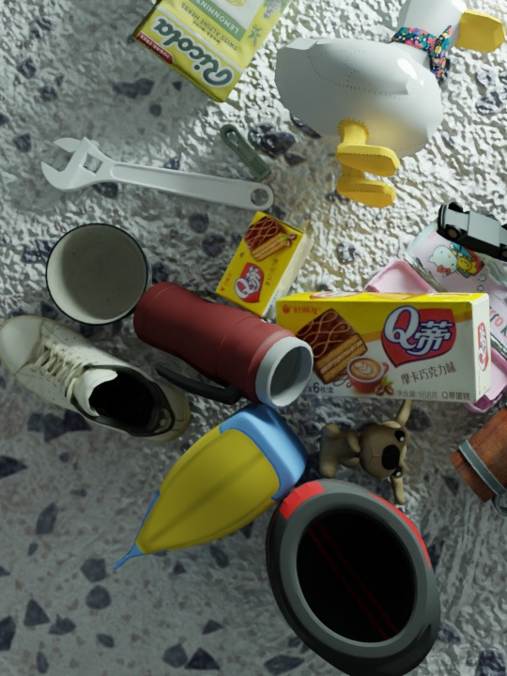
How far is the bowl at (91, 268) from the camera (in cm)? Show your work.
Edge pixels: (45, 274), (150, 274)
Physical size across the line of sight ~ 12.1 cm
Apparent size = 150 - 45 = 105 px
Focal length ~ 860 px
Depth = focal length * physical size / apparent size = 860 * 12.1 / 105 = 99.1 cm
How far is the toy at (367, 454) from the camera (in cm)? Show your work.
Edge pixels: (403, 400), (403, 504)
Physical size across the line of sight ~ 11.7 cm
Apparent size = 504 - 400 = 104 px
Depth = focal length * physical size / apparent size = 860 * 11.7 / 104 = 96.8 cm
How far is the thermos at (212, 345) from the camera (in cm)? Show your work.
Edge pixels: (138, 301), (306, 384)
Physical size across the line of sight ~ 20.4 cm
Apparent size = sqrt((306 - 138)**2 + (384 - 301)**2) = 187 px
Depth = focal length * physical size / apparent size = 860 * 20.4 / 187 = 93.8 cm
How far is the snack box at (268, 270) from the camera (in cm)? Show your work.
Edge pixels: (286, 223), (242, 308)
Physical size across the line of sight ~ 10.9 cm
Apparent size = sqrt((286 - 242)**2 + (308 - 223)**2) = 96 px
Depth = focal length * physical size / apparent size = 860 * 10.9 / 96 = 97.6 cm
